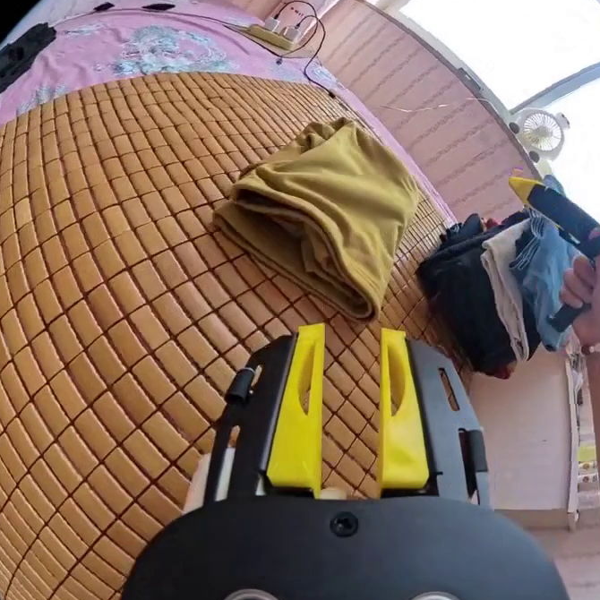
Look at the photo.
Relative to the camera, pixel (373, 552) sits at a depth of 3.3 centimetres.
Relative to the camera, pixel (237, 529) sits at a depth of 4.2 centimetres.
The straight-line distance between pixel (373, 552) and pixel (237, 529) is 3.0 centimetres.
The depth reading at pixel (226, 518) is 4.4 centimetres.
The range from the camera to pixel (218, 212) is 30.2 centimetres.
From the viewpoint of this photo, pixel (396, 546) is 3.3 centimetres away.
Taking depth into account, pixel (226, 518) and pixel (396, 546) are 3.9 centimetres apart.
